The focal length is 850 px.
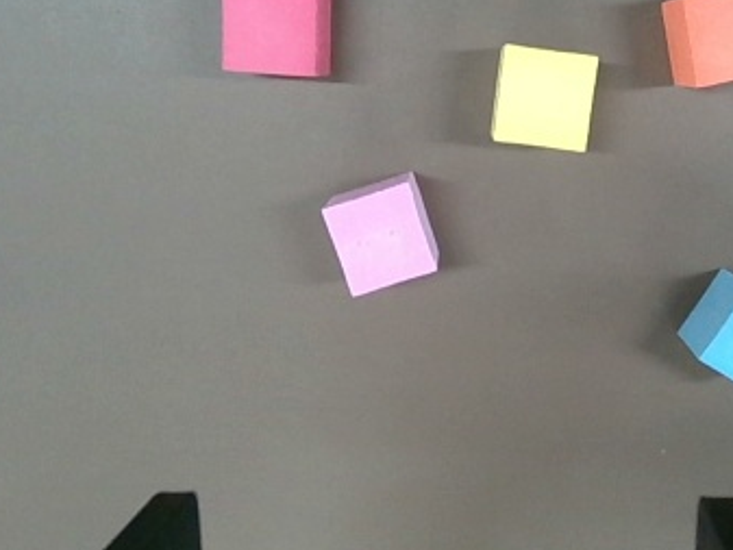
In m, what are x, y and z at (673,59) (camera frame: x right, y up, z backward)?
(0.213, 0.150, -0.555)

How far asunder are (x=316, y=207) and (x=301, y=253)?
0.036 meters

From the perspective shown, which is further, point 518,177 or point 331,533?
point 331,533

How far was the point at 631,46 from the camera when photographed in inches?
22.44

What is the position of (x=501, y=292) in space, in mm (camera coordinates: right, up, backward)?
(101, -13, -623)

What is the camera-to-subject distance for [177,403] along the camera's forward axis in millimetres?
669

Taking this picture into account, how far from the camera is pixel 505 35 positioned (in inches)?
22.74

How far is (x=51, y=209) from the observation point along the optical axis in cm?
64.0

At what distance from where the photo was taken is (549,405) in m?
0.642

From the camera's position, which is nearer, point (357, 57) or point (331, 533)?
point (357, 57)

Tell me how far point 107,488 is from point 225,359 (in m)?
0.140

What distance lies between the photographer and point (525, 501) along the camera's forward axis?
663 mm

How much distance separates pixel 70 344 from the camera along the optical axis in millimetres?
664

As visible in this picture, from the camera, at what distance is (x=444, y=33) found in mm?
582

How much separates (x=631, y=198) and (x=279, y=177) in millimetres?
256

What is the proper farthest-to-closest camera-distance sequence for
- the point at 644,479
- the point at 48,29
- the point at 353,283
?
the point at 644,479, the point at 48,29, the point at 353,283

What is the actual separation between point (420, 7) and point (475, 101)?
75 millimetres

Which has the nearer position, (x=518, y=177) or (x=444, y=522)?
(x=518, y=177)

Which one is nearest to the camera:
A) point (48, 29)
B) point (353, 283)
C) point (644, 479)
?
point (353, 283)

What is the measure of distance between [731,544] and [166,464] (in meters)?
0.601

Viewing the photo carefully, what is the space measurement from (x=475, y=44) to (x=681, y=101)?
15.4cm

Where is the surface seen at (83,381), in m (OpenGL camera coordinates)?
(-0.206, -0.078, -0.671)

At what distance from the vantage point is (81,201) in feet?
2.088
